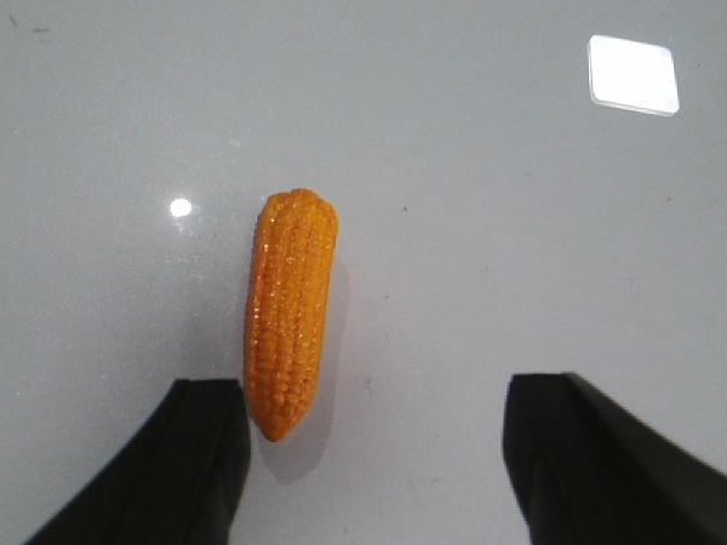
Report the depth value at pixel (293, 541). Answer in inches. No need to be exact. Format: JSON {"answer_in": 12}
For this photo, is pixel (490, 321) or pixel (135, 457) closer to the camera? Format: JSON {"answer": "pixel (135, 457)"}
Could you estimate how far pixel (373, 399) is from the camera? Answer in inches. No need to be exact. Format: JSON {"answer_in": 13}
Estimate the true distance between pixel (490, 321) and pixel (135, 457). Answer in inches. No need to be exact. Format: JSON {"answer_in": 12}
